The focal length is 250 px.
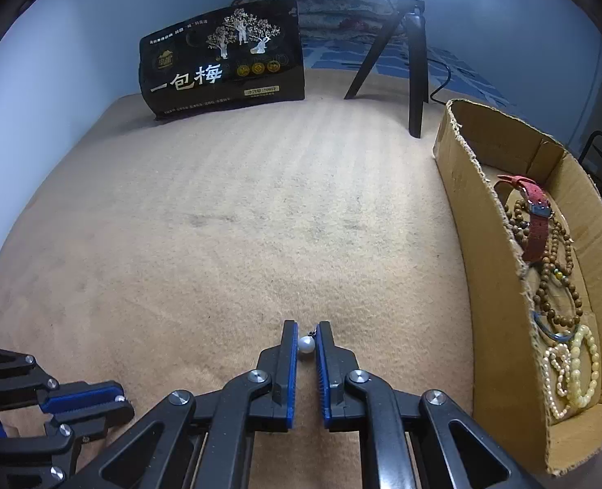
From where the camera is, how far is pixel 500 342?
0.079 m

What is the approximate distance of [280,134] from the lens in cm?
24.4

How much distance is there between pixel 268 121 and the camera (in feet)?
0.870

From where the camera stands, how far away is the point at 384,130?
0.802 feet

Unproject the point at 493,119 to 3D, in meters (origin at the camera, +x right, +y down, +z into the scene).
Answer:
(0.179, -0.122, 0.162)

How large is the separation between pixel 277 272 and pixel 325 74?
15.55 inches

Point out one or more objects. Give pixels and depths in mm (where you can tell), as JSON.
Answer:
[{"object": "black tripod", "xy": [415, 80], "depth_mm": 218}, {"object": "black snack bag", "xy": [227, 68], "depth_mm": 262}, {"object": "cardboard box", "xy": [500, 305], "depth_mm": 84}, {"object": "red strap", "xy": [535, 219]}]

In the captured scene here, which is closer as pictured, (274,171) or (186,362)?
(186,362)

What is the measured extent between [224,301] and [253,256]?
0.110 feet

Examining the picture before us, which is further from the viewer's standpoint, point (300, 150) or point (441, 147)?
point (300, 150)

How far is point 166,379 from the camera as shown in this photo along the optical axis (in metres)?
0.112

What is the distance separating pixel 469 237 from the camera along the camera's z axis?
0.131 metres

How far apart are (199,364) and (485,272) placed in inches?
6.32

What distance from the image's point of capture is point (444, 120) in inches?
6.49

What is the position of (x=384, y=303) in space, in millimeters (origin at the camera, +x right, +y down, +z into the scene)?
(46, 32, 131)

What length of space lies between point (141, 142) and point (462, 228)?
38.3 centimetres

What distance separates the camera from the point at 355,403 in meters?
0.068

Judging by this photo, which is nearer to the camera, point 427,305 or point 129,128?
point 427,305
